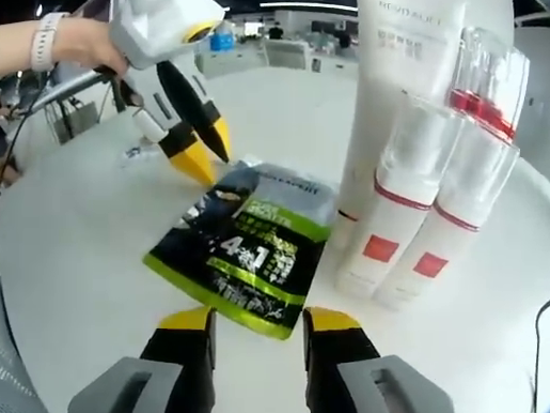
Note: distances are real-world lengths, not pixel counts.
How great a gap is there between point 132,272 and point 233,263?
0.253ft

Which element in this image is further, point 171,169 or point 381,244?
point 171,169

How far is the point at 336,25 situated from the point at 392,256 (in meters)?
4.90

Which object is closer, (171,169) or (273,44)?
(171,169)

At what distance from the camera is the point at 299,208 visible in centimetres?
19.2

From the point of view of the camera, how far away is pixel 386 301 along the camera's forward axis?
124 millimetres

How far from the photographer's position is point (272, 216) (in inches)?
7.16

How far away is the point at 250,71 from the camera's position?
818mm

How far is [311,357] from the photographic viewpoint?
7.5 centimetres

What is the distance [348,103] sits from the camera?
0.48 metres

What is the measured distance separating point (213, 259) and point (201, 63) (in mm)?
3074

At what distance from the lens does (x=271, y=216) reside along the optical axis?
18.2cm

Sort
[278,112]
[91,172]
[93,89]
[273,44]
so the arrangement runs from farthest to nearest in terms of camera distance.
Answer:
[273,44] > [93,89] > [278,112] > [91,172]

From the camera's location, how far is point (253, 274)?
143 millimetres

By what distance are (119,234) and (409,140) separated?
0.21 m

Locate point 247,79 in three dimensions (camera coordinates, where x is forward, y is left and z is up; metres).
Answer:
(0.656, 0.085, 0.415)

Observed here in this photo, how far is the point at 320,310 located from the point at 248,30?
16.652 feet

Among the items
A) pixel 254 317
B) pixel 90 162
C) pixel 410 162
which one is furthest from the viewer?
pixel 90 162

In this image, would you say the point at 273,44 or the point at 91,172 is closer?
the point at 91,172

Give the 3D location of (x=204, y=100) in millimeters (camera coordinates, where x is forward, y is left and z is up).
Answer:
(204, 70, 108)

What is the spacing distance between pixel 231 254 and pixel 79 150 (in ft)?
1.27

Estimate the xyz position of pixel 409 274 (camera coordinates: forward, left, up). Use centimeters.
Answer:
(10.1, -7.2, -3.5)

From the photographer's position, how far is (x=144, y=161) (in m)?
0.26
